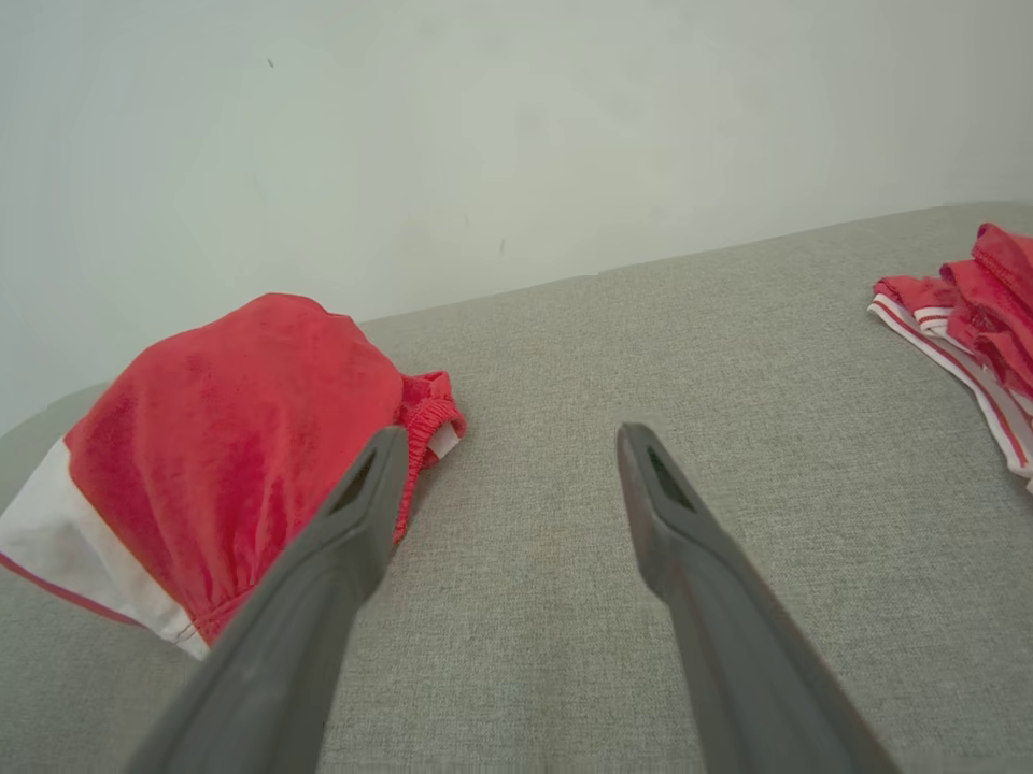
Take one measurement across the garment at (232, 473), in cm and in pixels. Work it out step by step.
Real size ≈ 15.9 cm
Endpoints: (144, 625), (326, 312)
Size in the image = √((326 − 144)² + (625 − 312)²) = 362 px
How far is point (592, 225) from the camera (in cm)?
58.8
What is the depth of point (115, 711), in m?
0.224
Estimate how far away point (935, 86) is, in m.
0.477
